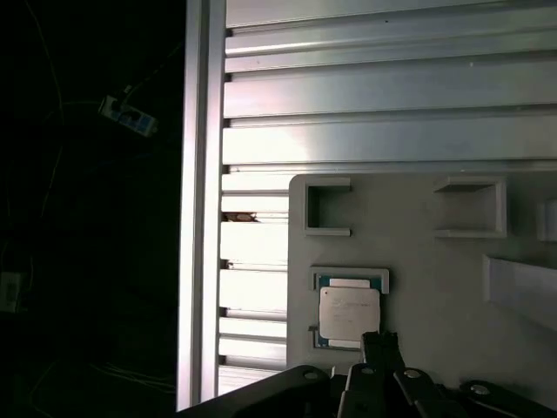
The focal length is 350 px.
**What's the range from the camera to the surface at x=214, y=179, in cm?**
29.0 centimetres

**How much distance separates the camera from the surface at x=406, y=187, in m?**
0.253 metres

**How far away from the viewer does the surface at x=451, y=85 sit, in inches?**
10.0 inches

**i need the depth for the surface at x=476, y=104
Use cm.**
24.9 centimetres

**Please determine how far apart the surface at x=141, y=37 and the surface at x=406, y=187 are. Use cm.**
141.4 centimetres

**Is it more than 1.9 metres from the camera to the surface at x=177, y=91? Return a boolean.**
False

